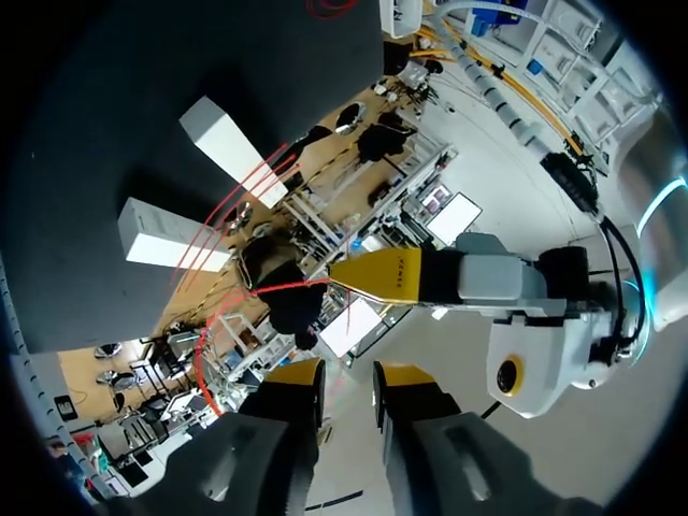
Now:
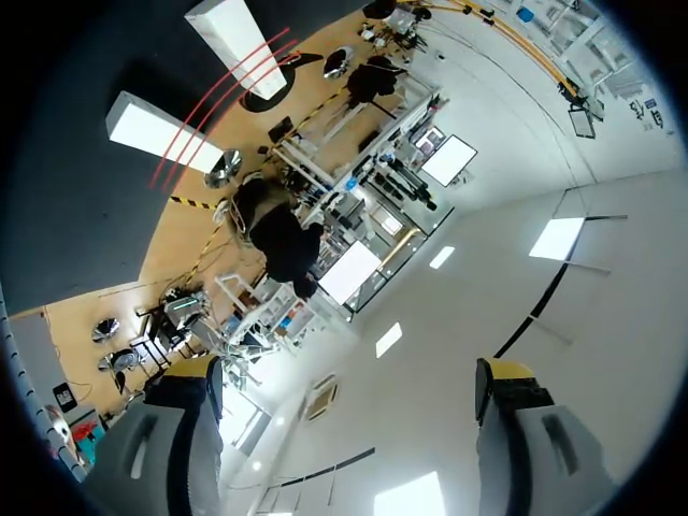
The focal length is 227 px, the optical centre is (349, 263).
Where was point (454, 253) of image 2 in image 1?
hidden
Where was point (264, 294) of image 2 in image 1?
[266, 333]
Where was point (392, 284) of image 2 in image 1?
[395, 332]
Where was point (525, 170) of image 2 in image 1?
[529, 223]
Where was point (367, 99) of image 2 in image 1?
[376, 158]
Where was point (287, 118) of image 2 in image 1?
[298, 173]
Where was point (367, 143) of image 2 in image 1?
[375, 197]
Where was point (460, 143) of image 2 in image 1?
[466, 201]
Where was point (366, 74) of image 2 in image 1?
[376, 135]
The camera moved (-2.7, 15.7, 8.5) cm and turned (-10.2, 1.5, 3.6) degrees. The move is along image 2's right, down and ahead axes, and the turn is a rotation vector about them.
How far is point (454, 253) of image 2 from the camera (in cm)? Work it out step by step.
Same point in image 1: hidden, so can't triangulate
Depth by eye ≈ 416.9 cm
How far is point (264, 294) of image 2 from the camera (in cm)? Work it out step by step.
Same point in image 1: (266, 333)
Lens distortion: too large to triangulate
Depth by eye ≈ 457.1 cm
